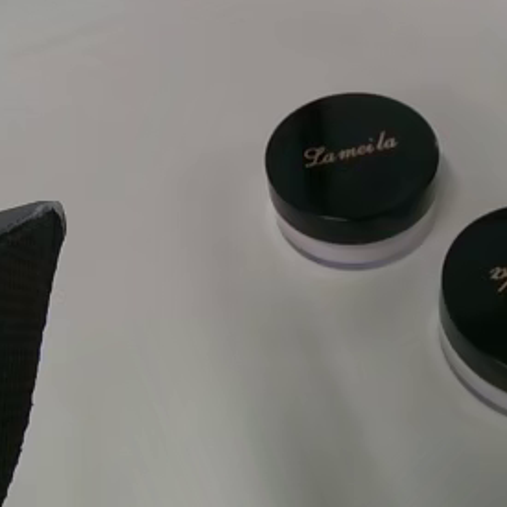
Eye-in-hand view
(1) How wide should I open the fingers to get around the compact at (351, 163) (mm)? No need to be exact. Leave out the unit.
Solution: 49
(2) Work out how far the compact at (351, 163) is from the camera's viewpoint. [mm] No need to be exact. Leave out the unit.
Solution: 218
